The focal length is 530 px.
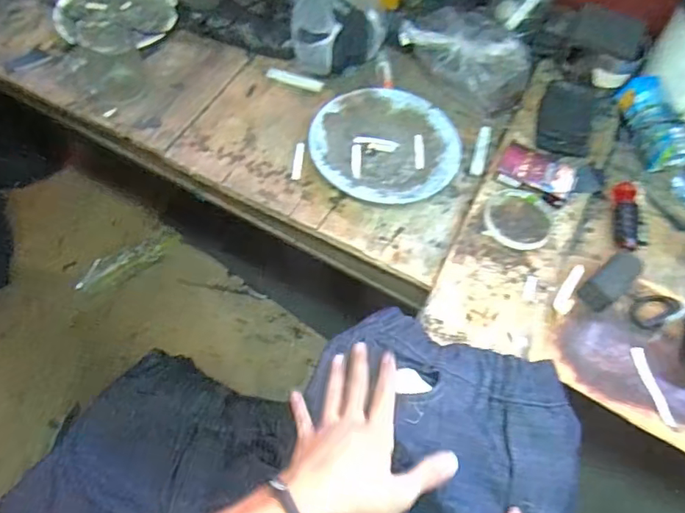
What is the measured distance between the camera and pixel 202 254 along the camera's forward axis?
1.417 meters

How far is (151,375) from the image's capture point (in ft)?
2.882

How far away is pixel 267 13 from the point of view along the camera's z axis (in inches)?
30.89

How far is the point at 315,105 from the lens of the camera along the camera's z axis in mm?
739

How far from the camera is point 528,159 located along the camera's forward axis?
2.206 ft

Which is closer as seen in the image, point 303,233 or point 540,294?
point 540,294

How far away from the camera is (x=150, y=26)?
770mm

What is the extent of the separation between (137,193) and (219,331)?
49.8cm

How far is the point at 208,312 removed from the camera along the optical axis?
1.375m

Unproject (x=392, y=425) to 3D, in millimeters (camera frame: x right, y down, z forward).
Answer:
(43, 147, 460)

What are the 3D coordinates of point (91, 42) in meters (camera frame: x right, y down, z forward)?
(-0.325, -0.277, 0.683)

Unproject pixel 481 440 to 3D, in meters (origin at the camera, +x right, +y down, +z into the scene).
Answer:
(0.130, 0.173, 0.501)

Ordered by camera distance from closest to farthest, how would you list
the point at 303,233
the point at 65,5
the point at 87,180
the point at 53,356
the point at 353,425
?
the point at 353,425 → the point at 303,233 → the point at 65,5 → the point at 53,356 → the point at 87,180

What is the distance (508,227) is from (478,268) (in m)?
0.074

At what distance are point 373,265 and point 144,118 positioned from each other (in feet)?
1.186

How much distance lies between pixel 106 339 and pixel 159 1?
86.5 cm

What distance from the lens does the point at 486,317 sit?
60.0 cm

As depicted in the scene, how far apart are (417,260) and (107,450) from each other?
589 millimetres

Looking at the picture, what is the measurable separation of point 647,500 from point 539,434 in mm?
970

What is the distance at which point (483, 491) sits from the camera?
484 mm

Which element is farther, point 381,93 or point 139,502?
point 139,502

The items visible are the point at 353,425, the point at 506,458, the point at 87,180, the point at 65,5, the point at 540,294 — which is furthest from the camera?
the point at 87,180

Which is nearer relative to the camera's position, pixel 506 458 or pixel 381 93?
pixel 506 458
